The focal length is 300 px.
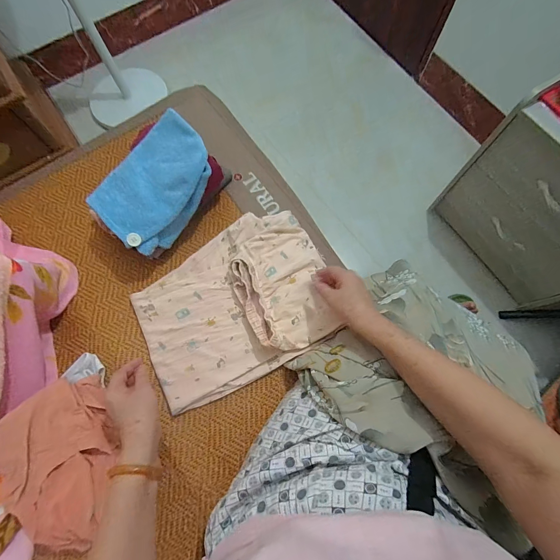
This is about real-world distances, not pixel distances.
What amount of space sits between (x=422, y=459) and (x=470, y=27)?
1.470 meters

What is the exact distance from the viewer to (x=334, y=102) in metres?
1.332

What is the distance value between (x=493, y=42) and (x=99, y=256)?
1.446 m

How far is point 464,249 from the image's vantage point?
3.736 ft

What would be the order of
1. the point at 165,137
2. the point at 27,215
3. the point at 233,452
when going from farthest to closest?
1. the point at 27,215
2. the point at 165,137
3. the point at 233,452

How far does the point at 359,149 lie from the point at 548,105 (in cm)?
65.5

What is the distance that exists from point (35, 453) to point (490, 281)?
1.383m

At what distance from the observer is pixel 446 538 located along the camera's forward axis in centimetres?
24.6

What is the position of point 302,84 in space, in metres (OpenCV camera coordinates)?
(0.101, -0.898, 1.365)

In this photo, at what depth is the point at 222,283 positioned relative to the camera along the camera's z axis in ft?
1.794

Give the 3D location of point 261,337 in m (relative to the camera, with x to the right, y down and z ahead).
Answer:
(-0.031, 0.096, 0.495)

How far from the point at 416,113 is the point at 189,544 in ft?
5.092

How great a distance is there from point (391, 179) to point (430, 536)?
1.221m

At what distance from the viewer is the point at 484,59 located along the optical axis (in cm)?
110.3

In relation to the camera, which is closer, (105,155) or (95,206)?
(95,206)

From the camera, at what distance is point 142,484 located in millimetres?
342

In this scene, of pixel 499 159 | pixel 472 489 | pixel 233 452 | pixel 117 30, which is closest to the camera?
pixel 472 489

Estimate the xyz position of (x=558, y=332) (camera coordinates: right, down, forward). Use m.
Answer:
(0.988, 0.186, 1.054)

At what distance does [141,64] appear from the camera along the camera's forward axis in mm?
1313

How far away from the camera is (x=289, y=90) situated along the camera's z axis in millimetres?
1381

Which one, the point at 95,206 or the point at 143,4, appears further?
the point at 143,4

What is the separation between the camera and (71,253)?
0.578 m
